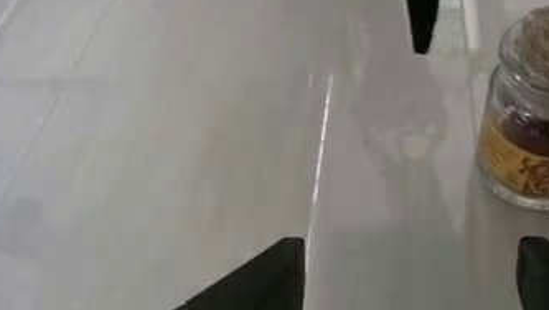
1. Looking at this photo, what's the depth of the spot at pixel column 536, row 37?
(a) 13.4 cm
(b) 7.6 cm
a
2. If I drew a straight line from the spot at pixel column 106, row 246 to the spot at pixel column 132, row 9, how long would it be?
(a) 22.8 cm
(b) 7.5 cm
(c) 13.1 cm
c
3. Tell which is farther away: the spot at pixel column 132, row 9 or the spot at pixel column 106, row 246.
(a) the spot at pixel column 106, row 246
(b) the spot at pixel column 132, row 9
b
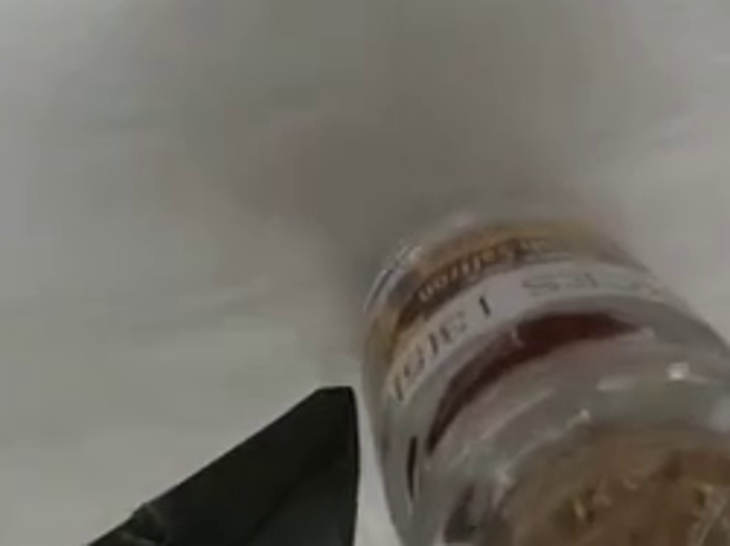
4. Looking at this photo, what's the depth of the spot at pixel column 676, row 236?
(a) 47.8 cm
(b) 91.4 cm
(c) 13.1 cm
(d) 25.0 cm
c
5. If I drew a straight line from the spot at pixel column 699, row 193 to the spot at pixel column 309, row 384, how long would it be?
(a) 6.1 cm
(b) 9.9 cm
a
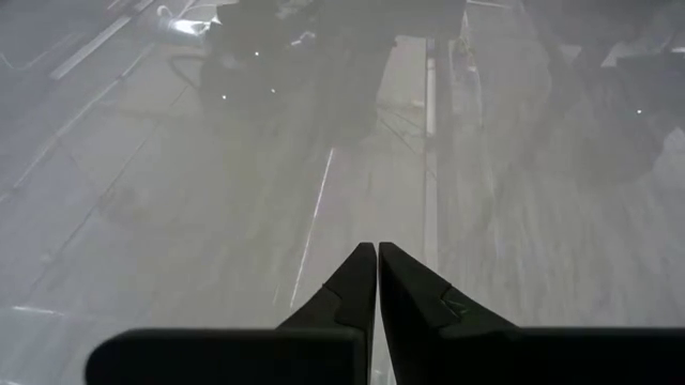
6. Looking at this photo, what's the depth of the spot at pixel column 526, row 307?
(a) 64.5 cm
(b) 31.2 cm
(c) 15.1 cm
c
7. If I drew a straight line from the spot at pixel column 1, row 209 to the spot at pixel column 150, row 227, how long would it be?
(a) 7.3 cm
(b) 13.9 cm
a
